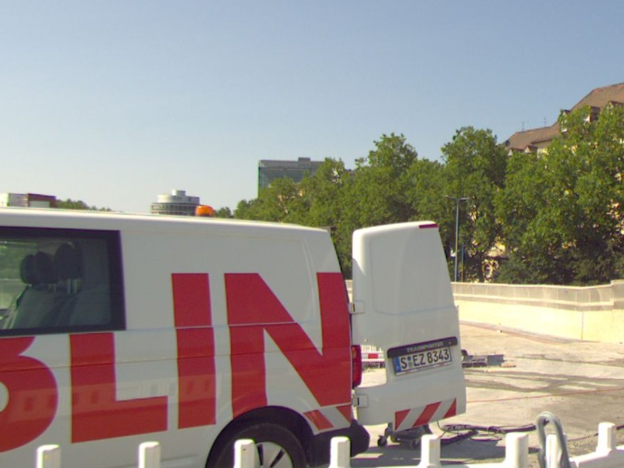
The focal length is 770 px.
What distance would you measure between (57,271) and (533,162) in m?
68.1

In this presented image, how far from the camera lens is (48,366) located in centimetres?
444

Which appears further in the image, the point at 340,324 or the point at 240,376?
the point at 340,324

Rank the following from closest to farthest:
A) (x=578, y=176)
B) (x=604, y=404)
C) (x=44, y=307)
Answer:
(x=44, y=307)
(x=604, y=404)
(x=578, y=176)

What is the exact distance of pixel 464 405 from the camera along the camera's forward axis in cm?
993

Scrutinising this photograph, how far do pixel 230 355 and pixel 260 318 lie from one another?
1.05ft

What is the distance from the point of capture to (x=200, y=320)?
16.3ft

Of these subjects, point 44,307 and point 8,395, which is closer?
point 8,395

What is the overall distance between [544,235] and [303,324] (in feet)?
197

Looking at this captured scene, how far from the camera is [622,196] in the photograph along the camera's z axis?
193 feet

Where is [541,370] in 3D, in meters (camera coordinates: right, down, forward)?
(4.20, 2.40, 13.65)

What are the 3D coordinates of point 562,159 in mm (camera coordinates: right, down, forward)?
(21052, -6077, 62987)

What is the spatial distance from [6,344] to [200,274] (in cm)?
115

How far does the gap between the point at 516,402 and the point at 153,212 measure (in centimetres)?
643

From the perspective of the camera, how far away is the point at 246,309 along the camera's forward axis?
5.12 meters

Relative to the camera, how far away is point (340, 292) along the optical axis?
5500mm

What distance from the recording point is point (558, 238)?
61.4 metres

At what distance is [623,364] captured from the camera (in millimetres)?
14037

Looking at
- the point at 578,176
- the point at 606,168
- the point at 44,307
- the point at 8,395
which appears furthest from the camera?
the point at 606,168

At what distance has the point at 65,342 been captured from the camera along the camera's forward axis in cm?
452

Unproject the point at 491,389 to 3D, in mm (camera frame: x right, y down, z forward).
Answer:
(2722, 2270, 11425)

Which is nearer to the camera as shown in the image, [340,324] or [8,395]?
[8,395]

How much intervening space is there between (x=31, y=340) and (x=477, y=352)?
14410mm
